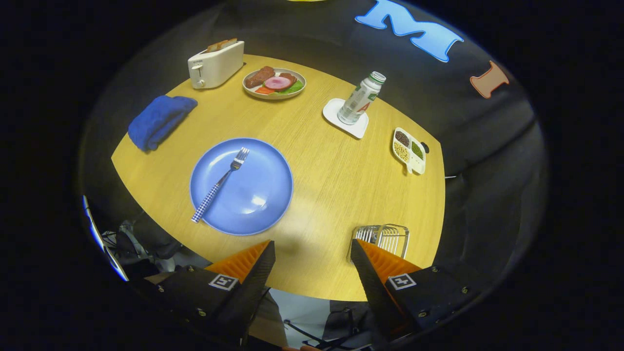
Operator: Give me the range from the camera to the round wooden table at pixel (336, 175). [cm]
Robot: 36.8 centimeters
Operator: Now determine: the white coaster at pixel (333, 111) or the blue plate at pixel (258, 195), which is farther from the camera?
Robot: the white coaster
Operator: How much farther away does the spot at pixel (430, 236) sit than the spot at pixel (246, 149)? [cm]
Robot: 5.1 centimeters
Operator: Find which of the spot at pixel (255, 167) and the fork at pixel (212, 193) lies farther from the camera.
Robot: the spot at pixel (255, 167)
